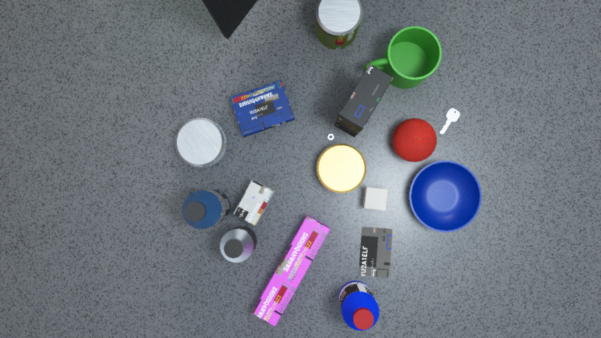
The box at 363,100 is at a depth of 85 centimetres.
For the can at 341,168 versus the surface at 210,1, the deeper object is the can at 341,168.
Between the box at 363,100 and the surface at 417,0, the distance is 29 centimetres.
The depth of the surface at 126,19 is 104 centimetres.
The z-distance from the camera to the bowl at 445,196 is 102 centimetres.
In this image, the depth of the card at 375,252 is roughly 102 centimetres.
